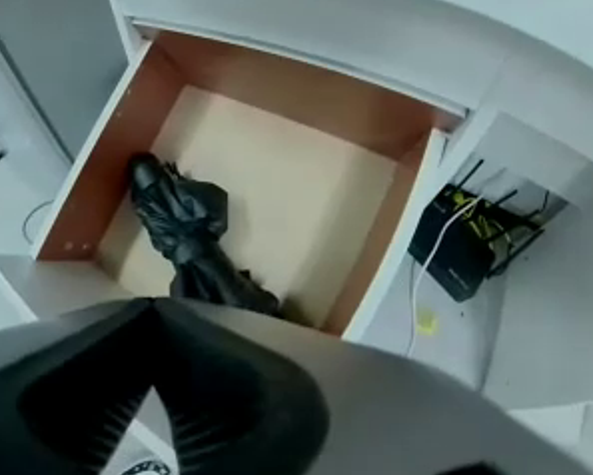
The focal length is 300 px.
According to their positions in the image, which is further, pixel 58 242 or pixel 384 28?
pixel 58 242

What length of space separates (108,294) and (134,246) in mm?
67

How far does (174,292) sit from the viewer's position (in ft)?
0.873

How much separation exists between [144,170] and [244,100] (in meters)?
0.143

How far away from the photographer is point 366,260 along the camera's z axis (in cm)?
28.9

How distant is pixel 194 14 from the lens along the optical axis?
0.601 feet

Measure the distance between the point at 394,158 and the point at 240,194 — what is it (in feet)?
0.545

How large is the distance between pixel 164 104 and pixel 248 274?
220 mm

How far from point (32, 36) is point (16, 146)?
16.20 inches

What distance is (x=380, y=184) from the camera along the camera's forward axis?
33.2 cm

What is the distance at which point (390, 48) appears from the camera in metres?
0.170

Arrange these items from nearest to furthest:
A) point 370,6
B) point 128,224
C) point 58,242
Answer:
point 370,6 → point 58,242 → point 128,224

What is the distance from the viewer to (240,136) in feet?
1.094

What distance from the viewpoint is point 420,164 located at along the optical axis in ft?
0.783

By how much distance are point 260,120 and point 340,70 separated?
0.154 meters

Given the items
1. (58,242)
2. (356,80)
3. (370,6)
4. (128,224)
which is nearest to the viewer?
(370,6)

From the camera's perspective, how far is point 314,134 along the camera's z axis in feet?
1.097

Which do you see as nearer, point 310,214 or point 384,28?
point 384,28

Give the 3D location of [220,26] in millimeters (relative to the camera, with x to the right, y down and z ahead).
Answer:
(-46, -157, 189)

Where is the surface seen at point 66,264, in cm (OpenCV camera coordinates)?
(-24.8, 4.6, 28.2)

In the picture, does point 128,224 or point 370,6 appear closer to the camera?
point 370,6

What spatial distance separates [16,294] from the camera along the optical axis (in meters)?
0.182

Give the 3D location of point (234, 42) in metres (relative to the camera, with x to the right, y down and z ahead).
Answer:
(-0.038, -0.149, 0.202)
